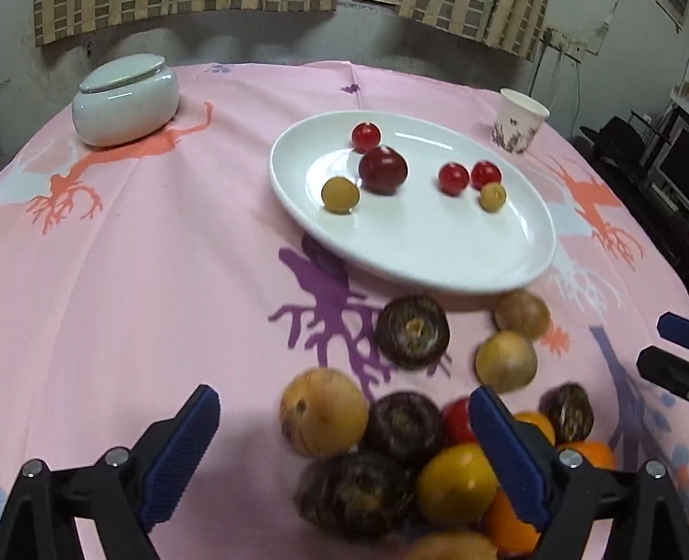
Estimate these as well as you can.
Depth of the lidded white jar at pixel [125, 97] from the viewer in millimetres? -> 266 millimetres.
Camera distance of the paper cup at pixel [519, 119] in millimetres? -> 359 millimetres.
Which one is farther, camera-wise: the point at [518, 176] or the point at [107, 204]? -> The point at [518, 176].
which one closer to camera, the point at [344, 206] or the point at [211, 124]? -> The point at [344, 206].
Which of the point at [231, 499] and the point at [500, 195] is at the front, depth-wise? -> The point at [231, 499].
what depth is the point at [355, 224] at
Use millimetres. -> 254 millimetres.
